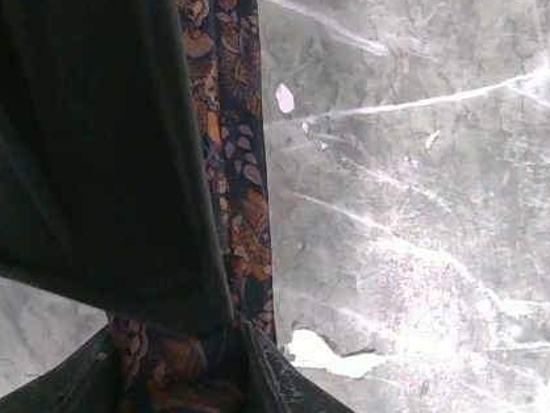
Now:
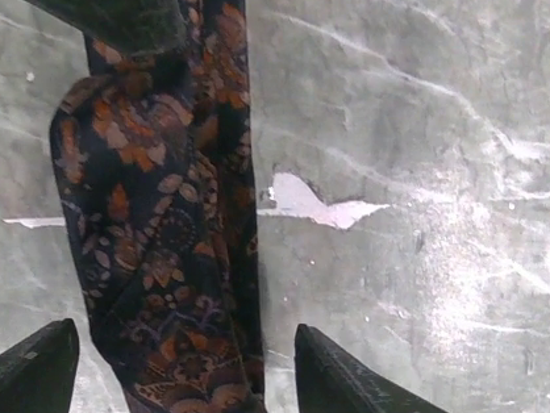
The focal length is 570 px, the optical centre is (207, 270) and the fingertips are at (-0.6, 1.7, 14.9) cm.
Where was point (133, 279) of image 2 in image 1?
out of view
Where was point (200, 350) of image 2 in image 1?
out of view
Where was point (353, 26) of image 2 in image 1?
[361, 204]
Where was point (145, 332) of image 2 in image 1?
out of view
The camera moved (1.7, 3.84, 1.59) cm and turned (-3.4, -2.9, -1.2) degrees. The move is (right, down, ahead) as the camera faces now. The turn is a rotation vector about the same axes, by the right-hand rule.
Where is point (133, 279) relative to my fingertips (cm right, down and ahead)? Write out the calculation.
Same point in image 1: out of view, so can't triangulate
Depth by eye: about 15.6 cm
Right of the camera = (x - centre x) * depth / focal length = (133 - 207) * 15.6 / 570 = -2.0 cm
Down from the camera = (y - centre y) * depth / focal length = (279 - 270) * 15.6 / 570 = 0.2 cm
Offset = (right, down, depth) - fingertips = (-2.0, 0.2, 15.6) - (-0.6, 1.7, 14.9) = (-1.4, -1.5, 0.7) cm
Is that point where the fingertips would close? no
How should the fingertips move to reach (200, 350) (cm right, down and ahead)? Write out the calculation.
Same point in image 1: out of view, so can't triangulate
Depth by eye: about 16.3 cm
Right of the camera = (x - centre x) * depth / focal length = (200 - 207) * 16.3 / 570 = -0.2 cm
Down from the camera = (y - centre y) * depth / focal length = (350 - 270) * 16.3 / 570 = 2.3 cm
Offset = (right, down, depth) - fingertips = (-0.2, 2.3, 16.3) - (-0.6, 1.7, 14.9) = (0.4, 0.6, 1.4) cm
Is that point where the fingertips would close? maybe
